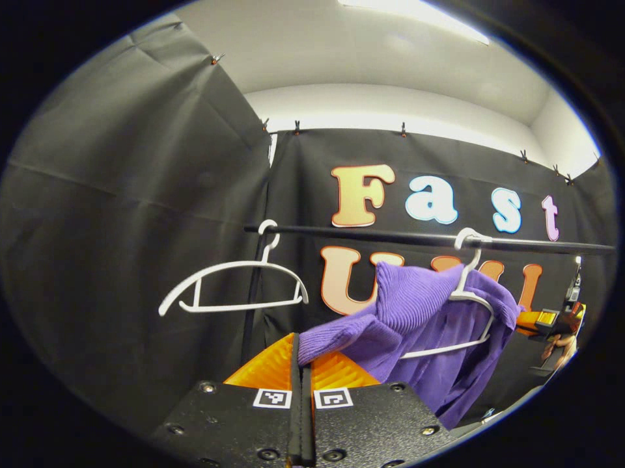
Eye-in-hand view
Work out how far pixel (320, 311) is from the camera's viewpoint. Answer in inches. 31.7 inches
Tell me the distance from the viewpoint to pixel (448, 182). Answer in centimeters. 74.3 centimeters
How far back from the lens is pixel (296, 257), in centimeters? 87.2 centimeters
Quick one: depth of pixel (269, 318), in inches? 32.8 inches
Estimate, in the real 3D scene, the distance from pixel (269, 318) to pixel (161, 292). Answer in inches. 21.9 inches
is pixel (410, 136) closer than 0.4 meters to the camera nope
